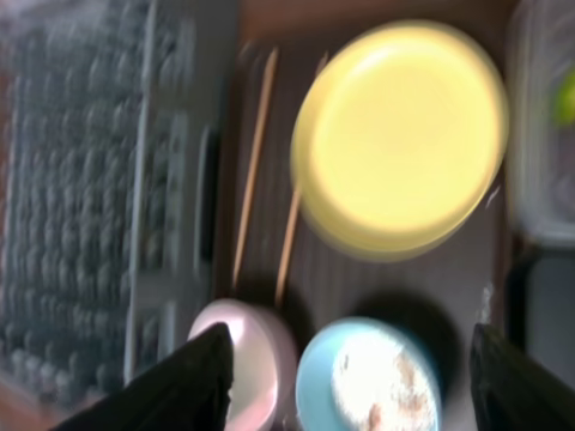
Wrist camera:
the light blue bowl seen at [316, 406] side relative to gripper (left/right)	Left
camera range to the light blue bowl seen at [316, 406]	33 centimeters
